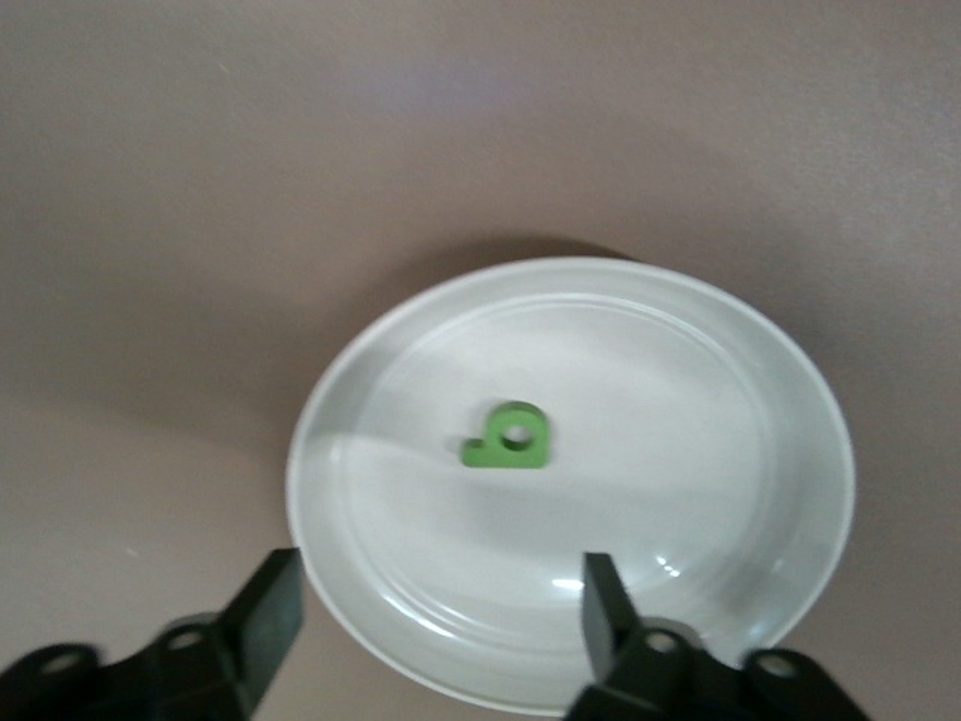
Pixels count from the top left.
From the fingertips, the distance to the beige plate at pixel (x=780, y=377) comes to 12.2 cm.
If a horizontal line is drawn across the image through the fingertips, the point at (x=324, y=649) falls below it.
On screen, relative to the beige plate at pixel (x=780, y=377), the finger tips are lower.
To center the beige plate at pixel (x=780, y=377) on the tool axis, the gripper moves 10.7 cm to the right and 5.2 cm up.
